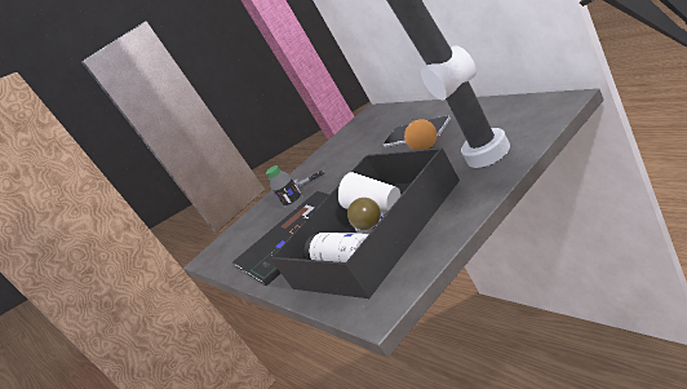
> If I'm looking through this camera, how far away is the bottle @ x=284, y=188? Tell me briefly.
1.44 m from the camera.
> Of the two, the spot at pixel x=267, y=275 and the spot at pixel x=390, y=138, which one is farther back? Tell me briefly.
the spot at pixel x=390, y=138
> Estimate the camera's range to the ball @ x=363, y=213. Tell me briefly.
Looks like 1.08 m.
